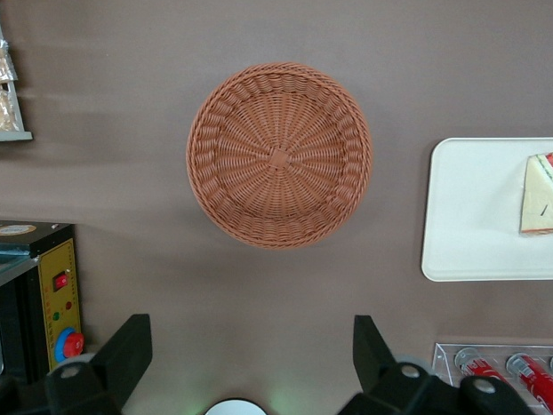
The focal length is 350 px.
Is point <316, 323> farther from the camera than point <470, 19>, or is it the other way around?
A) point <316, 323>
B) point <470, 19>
A
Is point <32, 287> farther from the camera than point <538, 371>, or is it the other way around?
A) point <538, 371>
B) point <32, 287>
A
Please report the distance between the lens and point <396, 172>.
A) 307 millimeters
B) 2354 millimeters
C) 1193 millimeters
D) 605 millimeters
D
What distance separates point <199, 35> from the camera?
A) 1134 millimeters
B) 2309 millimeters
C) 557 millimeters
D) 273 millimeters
C
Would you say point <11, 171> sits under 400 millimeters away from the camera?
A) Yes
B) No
B
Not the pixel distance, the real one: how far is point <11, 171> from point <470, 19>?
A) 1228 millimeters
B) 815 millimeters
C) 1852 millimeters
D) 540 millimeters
B
